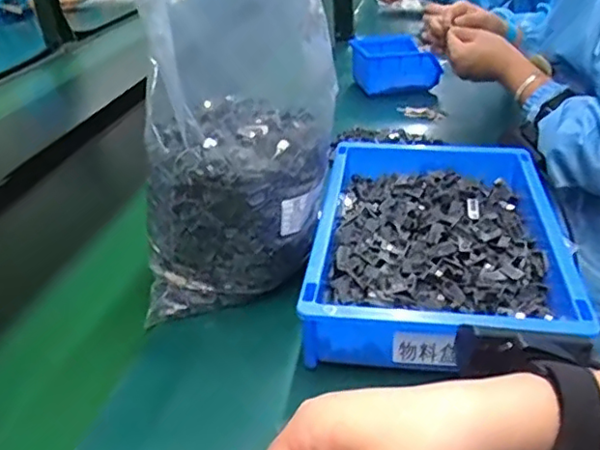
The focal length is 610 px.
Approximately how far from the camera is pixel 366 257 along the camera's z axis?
53.2 centimetres

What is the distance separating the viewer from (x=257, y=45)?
562 millimetres

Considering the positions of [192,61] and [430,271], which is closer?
[430,271]

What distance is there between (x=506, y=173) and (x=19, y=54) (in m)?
1.998

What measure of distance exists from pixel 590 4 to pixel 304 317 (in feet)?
1.904

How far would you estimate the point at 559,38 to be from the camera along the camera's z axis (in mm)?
829

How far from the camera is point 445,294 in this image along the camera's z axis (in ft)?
1.599

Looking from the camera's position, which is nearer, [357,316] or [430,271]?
[357,316]

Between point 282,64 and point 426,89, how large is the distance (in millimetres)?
565

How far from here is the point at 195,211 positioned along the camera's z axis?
487 mm

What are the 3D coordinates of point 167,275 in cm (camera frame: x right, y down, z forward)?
(-11.7, 4.5, 54.2)

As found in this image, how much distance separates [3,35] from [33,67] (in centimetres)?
89.6

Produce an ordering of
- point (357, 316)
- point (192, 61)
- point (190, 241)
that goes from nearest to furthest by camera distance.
point (357, 316) < point (190, 241) < point (192, 61)

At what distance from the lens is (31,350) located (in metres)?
0.650

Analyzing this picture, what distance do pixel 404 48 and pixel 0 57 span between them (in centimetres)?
167.0

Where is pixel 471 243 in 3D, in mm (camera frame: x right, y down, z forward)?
(155, 17, 542)

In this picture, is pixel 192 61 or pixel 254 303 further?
pixel 192 61

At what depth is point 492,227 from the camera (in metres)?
0.576

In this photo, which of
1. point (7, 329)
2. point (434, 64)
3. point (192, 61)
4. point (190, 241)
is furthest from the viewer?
point (434, 64)

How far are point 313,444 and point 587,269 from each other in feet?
2.220

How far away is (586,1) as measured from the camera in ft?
2.470

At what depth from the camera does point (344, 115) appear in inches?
39.95

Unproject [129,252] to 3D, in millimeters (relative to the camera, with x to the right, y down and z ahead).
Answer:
(-190, 31, 688)
